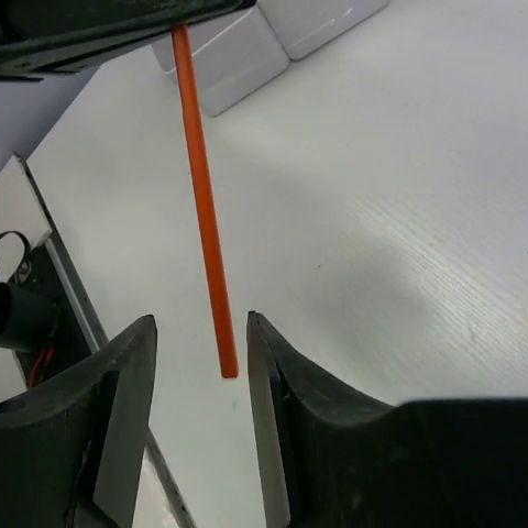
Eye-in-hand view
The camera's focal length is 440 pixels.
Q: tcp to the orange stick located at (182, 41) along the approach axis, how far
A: about 59 mm
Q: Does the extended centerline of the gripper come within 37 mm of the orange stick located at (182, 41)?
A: no
